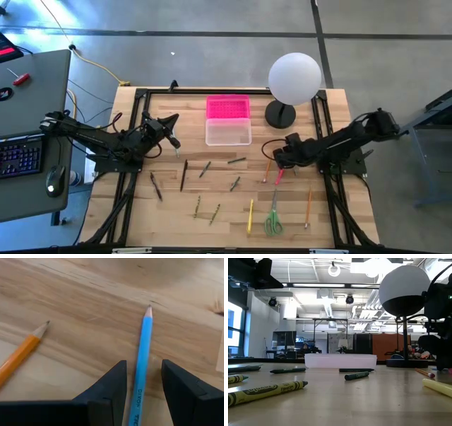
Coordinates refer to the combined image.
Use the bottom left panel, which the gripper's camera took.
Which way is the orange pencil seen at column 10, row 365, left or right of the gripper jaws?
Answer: left
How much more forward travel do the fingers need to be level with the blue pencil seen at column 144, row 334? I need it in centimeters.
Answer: 1.4
